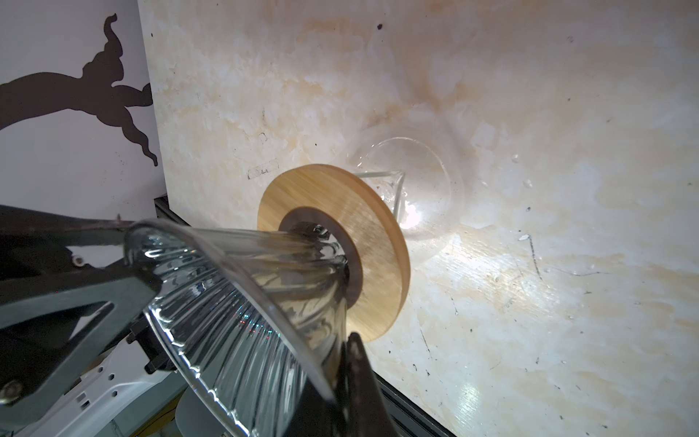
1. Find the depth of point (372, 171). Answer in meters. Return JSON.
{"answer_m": 0.239}
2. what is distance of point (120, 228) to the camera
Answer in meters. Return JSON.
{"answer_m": 0.117}
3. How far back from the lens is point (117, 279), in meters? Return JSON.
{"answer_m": 0.095}
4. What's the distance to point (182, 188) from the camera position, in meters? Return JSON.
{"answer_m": 0.472}
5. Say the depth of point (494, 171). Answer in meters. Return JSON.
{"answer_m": 0.183}
